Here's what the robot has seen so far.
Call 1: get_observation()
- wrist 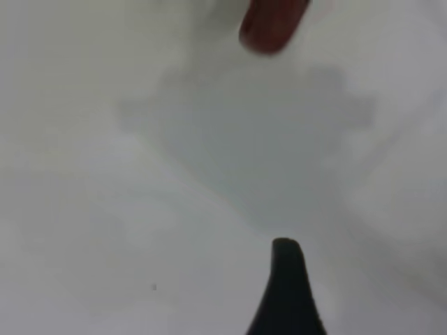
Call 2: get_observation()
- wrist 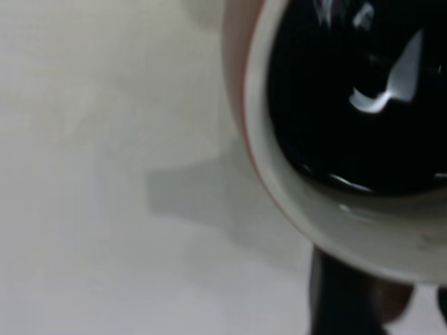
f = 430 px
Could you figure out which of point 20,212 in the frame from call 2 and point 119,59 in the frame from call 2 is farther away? Point 20,212 in the frame from call 2
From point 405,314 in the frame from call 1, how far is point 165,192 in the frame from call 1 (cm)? Approx. 22.0 centimeters
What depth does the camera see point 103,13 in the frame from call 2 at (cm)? Approx. 16.3 centimeters
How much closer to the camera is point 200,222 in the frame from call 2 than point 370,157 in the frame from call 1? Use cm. 8.9 centimeters
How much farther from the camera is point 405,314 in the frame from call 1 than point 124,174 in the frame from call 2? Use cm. 16.0 centimeters
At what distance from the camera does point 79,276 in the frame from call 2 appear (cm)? Approx. 21.4 centimeters
